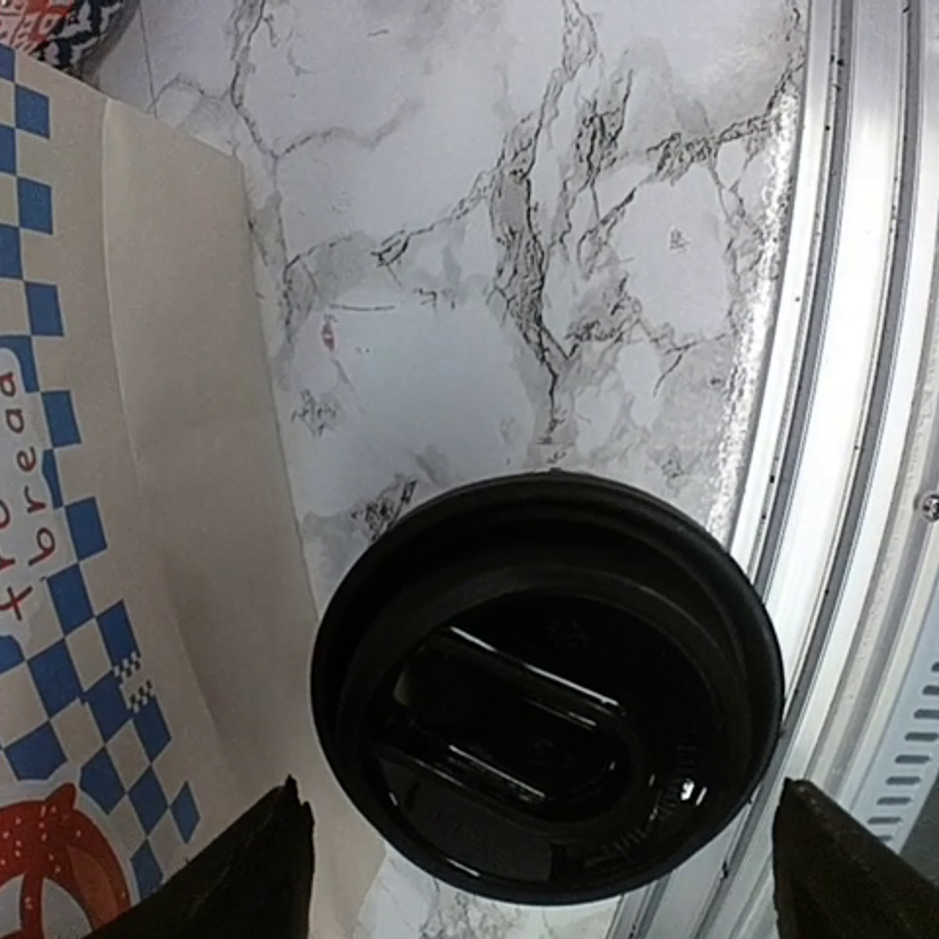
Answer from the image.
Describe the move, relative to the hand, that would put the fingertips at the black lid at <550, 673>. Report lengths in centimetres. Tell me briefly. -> Should be 0.2 cm to the right, 1.7 cm up and 1.8 cm forward.
